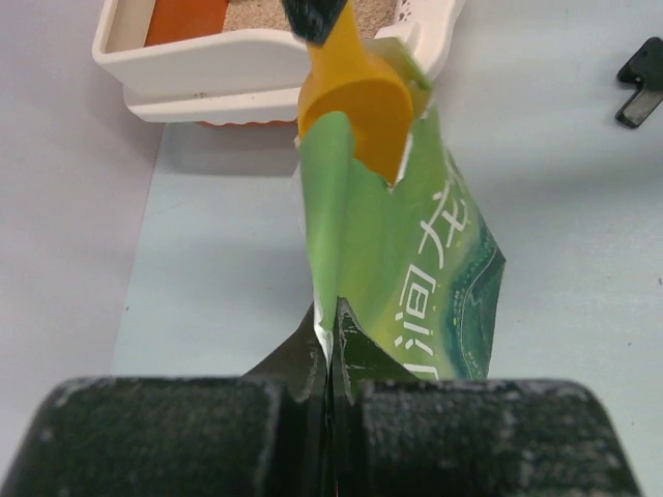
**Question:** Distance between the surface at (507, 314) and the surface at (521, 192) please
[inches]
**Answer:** Looks like 4.6 in.

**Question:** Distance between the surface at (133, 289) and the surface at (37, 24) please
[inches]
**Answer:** Looks like 12.9 in.

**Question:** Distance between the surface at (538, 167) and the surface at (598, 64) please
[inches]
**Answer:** Looks like 4.4 in.

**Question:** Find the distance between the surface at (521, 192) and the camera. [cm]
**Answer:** Around 38.5 cm.

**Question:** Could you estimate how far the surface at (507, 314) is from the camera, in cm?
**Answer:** Roughly 36.9 cm from the viewpoint.

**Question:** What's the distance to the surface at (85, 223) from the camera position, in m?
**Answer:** 0.504 m from the camera.

